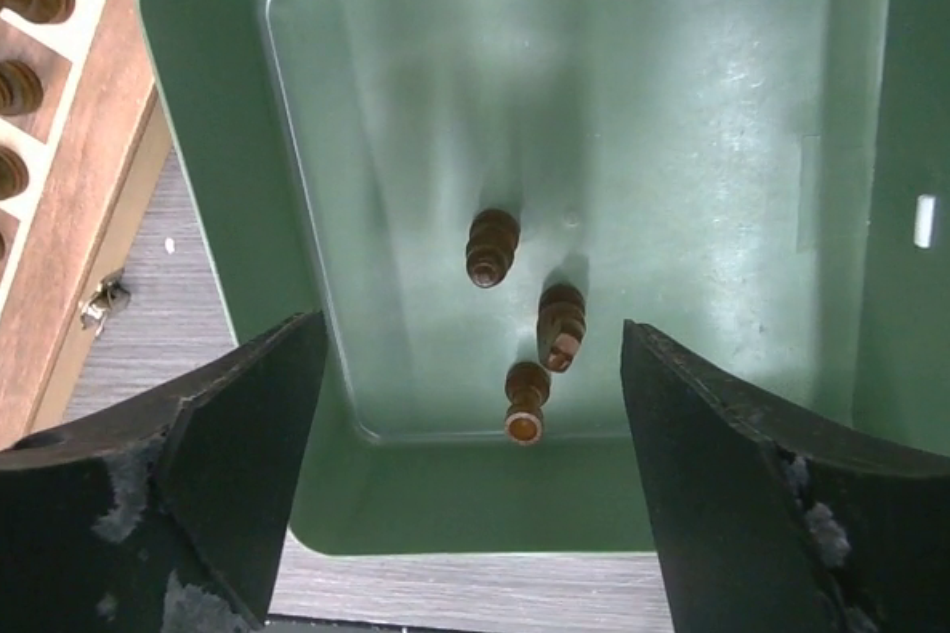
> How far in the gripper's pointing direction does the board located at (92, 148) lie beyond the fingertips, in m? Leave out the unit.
0.073
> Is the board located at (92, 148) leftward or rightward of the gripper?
left
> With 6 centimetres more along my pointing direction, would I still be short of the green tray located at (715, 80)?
Yes.
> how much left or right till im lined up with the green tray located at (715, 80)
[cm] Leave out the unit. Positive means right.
7.4
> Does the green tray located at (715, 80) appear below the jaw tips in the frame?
No.
